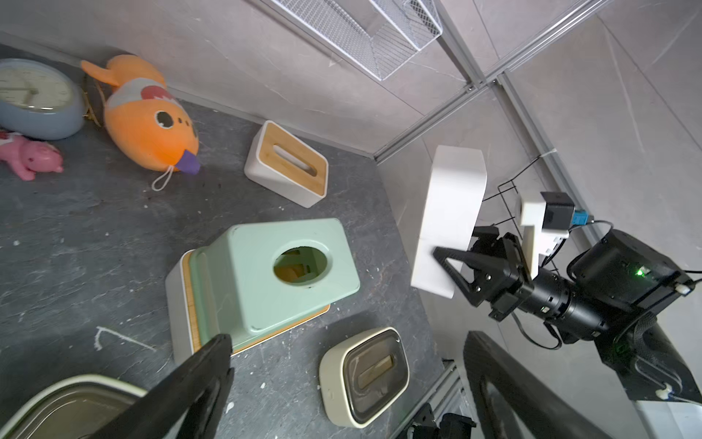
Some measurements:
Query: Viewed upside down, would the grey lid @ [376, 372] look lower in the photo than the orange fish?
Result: no
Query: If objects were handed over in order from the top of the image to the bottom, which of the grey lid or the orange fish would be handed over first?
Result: the orange fish
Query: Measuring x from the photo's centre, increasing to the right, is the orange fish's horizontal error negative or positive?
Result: negative
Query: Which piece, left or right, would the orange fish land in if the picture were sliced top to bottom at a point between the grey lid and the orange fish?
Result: left
